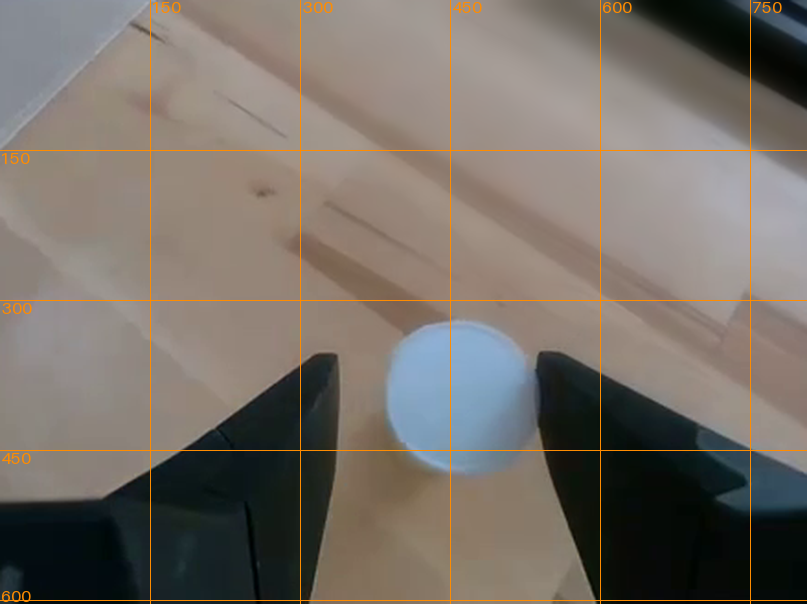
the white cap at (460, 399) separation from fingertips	1.2 centimeters
